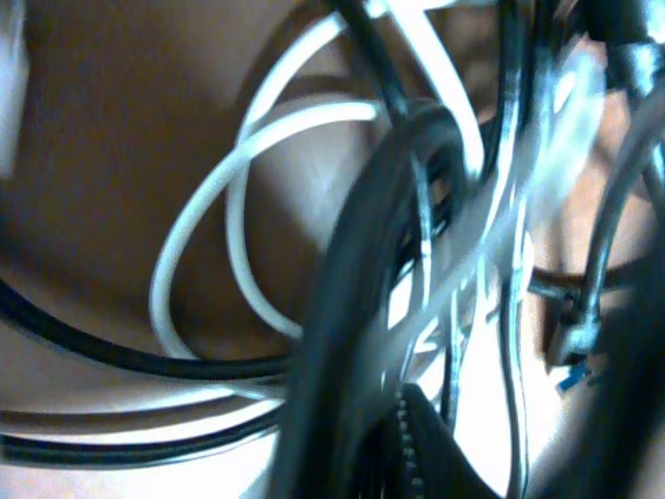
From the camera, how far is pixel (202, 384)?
~13.5 cm

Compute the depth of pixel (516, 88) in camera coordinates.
~12.5 cm

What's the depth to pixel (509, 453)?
~17.6 cm

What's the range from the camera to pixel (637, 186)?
~14.8 cm

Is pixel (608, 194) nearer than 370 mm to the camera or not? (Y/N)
Y

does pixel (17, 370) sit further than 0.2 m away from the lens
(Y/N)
N

